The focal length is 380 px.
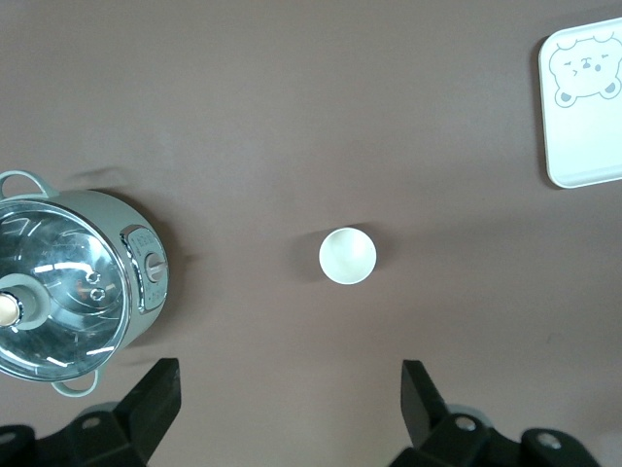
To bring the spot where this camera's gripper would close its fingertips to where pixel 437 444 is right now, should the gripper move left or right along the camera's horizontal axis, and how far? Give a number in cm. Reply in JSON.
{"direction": "right", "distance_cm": 4.2}

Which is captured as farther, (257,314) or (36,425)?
(36,425)

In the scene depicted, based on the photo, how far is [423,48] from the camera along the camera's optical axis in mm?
537

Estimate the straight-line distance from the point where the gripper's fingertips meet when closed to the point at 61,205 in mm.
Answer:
427

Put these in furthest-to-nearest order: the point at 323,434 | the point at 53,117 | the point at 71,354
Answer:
the point at 323,434 → the point at 53,117 → the point at 71,354

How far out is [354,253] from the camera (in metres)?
0.516

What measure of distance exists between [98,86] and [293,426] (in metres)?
0.628

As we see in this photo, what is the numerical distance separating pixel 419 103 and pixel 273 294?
14.40 inches

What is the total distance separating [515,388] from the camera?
62.3 cm

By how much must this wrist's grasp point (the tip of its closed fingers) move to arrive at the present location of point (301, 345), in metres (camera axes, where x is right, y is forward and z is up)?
(-0.010, 0.456, -0.116)

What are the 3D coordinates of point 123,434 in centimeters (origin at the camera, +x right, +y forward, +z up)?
(-5.5, 10.9, -5.7)

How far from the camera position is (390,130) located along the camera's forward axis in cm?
55.8

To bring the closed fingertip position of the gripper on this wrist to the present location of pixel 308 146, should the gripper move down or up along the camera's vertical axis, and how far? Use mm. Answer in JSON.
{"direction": "up", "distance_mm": 199}

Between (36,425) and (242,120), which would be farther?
(36,425)

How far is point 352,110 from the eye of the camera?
1.818 ft

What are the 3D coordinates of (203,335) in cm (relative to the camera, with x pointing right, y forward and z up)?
(-18.3, 62.2, -16.1)

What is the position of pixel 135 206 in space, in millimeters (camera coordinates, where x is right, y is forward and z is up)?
(-280, 587, 48)

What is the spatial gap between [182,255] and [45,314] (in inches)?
7.77

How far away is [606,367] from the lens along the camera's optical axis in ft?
2.012

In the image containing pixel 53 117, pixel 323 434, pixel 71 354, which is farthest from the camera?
pixel 323 434

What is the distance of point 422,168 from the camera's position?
1.857 ft

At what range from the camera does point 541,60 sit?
529 mm

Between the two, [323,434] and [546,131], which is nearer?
[546,131]

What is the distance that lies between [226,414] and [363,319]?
29.1 cm

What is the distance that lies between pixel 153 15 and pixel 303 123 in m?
0.265

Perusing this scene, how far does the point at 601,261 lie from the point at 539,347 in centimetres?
16.6

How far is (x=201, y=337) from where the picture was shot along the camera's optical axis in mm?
623
